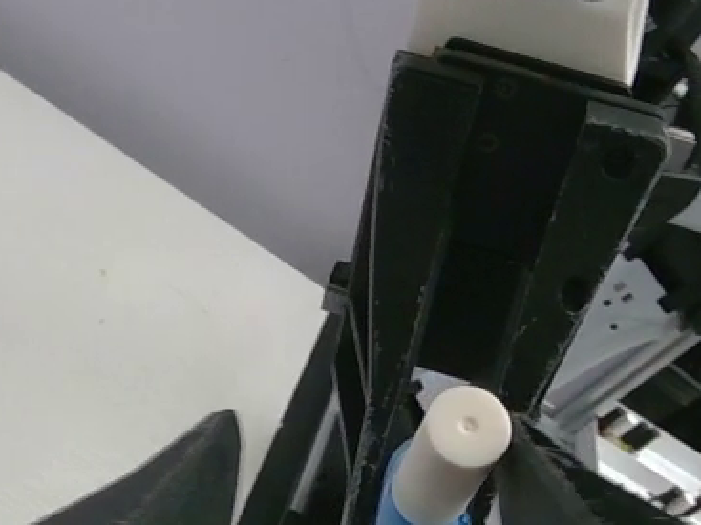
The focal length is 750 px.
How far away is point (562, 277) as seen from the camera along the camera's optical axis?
188mm

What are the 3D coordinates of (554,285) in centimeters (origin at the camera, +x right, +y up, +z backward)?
(5.2, -0.6, -18.8)

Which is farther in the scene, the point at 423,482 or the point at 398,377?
the point at 398,377

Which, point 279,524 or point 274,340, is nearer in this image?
point 279,524

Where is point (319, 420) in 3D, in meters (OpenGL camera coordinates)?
(-0.029, -0.152, -0.707)

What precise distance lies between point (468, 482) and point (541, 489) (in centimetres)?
2.6

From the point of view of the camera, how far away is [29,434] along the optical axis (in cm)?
54.3

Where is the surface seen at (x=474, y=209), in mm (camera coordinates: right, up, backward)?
(34, 14, -209)

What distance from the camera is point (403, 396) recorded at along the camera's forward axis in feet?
0.624

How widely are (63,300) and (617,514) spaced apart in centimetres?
61.9

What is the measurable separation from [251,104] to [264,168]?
0.072 metres

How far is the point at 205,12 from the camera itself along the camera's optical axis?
77.2cm

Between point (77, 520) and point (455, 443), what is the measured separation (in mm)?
63

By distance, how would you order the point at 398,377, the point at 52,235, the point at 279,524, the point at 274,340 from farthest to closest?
the point at 274,340 > the point at 52,235 > the point at 279,524 > the point at 398,377

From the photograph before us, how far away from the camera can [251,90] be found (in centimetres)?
80.1

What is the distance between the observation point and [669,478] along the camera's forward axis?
2.884 ft

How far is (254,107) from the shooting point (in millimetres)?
810

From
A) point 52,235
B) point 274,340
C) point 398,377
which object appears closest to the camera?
point 398,377

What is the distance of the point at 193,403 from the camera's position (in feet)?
2.109

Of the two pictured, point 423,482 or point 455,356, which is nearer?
point 423,482

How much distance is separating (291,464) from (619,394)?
40.7 centimetres

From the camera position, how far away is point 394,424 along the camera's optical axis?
0.615 ft

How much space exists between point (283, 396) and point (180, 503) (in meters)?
0.610
